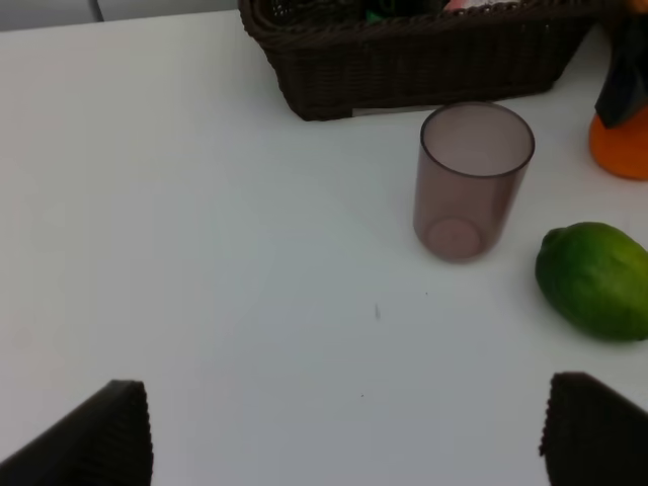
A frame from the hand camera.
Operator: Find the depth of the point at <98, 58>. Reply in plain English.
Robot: The picture puts the point at <98, 58> at a depth of 55.8 centimetres.
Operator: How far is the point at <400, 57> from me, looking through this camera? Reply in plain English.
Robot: The camera is separated from the point at <400, 57> by 46.1 centimetres.
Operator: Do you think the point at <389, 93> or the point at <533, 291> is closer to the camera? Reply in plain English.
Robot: Of the point at <389, 93> and the point at <533, 291>, nearest the camera position is the point at <533, 291>.
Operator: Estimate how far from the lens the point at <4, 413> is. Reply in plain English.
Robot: The depth at the point at <4, 413> is 37.4 centimetres.
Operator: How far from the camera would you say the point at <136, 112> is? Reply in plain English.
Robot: In this image, the depth of the point at <136, 112> is roughly 52.0 centimetres.
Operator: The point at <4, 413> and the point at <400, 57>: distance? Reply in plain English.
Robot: The direct distance between the point at <4, 413> and the point at <400, 57> works out to 35.9 centimetres.
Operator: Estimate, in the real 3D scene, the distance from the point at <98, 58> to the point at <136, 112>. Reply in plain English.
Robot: The real-world distance between the point at <98, 58> and the point at <136, 112> is approximately 8.3 centimetres.
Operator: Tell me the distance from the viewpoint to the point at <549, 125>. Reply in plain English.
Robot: The camera is separated from the point at <549, 125> by 50.9 centimetres.
